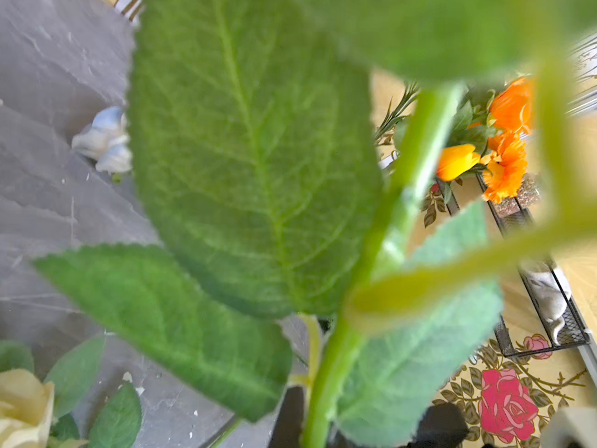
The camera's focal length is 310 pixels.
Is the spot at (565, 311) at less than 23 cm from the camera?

no

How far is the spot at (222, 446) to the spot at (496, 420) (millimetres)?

~604 mm

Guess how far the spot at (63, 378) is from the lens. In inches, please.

~8.4 in

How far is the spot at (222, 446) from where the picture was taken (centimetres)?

~32.7 cm

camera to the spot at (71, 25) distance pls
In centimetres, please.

~35.8 cm

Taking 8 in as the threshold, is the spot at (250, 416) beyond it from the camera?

no

